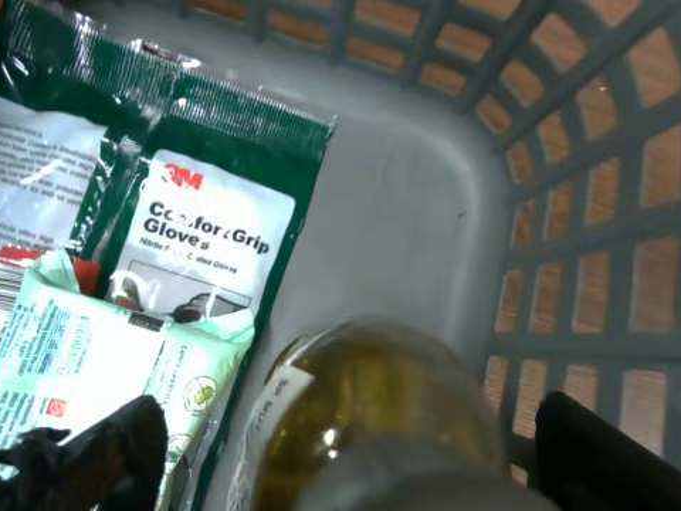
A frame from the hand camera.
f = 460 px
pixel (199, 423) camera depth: 157 millimeters
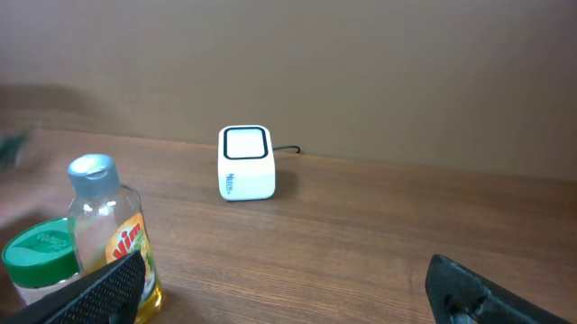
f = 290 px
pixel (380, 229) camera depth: 416 millimeters
